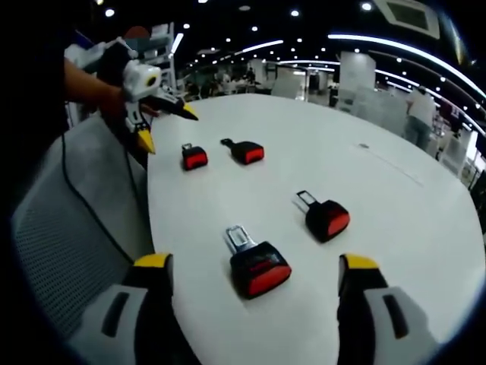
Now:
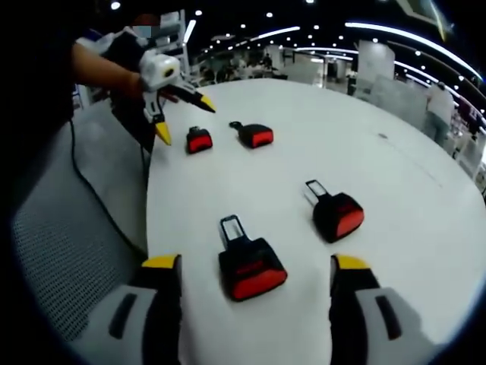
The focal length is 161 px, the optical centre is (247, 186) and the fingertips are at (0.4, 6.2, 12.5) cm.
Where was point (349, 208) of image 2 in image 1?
[337, 212]
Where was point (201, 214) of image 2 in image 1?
[204, 225]
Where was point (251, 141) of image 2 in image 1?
[244, 157]
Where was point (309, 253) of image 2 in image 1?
[306, 252]
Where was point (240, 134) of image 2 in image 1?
[232, 151]
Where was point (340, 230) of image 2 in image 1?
[330, 231]
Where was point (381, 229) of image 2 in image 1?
[367, 228]
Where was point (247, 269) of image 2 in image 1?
[255, 269]
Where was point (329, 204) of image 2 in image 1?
[319, 211]
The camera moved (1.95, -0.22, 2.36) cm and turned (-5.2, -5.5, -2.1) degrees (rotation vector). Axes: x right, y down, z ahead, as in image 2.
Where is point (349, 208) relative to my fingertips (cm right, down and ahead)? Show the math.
Same point in image 1: (337, 212)
Lens distortion: too large to triangulate
Depth by eye ≈ 14.2 cm
Right of the camera ≈ 10.6 cm
Down from the camera ≈ 2.3 cm
Offset = (right, down, depth) − fingertips = (10.6, 2.3, 14.2) − (0.4, 6.2, 12.5) = (10.2, -3.9, 1.7) cm
Between the fingers? no
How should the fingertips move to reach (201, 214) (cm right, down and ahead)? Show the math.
Same point in image 1: (204, 225)
Lens distortion: small
Without the rotation = (204, 225) rotated by (5.2, 5.5, 2.1) degrees = (220, 208)
Parallax in x = 220 − 201 = 19 px
Pixels from centre = 220 − 247 = -27 px
Depth = (focal length × move right − pixels from centre × move ahead) ÷ parallax = (161 × 1.95 − (-27) × 2.36) ÷ 19 = (313.95 − (-63.72)) ÷ 19 = 377.67 ÷ 19 = 19.9 cm
Right of the camera ≈ -5.9 cm
Down from the camera ≈ 3.6 cm
Offset = (right, down, depth) − fingertips = (-5.9, 3.6, 19.9) − (0.4, 6.2, 12.5) = (-6.3, -2.6, 7.4) cm
Between the fingers? no
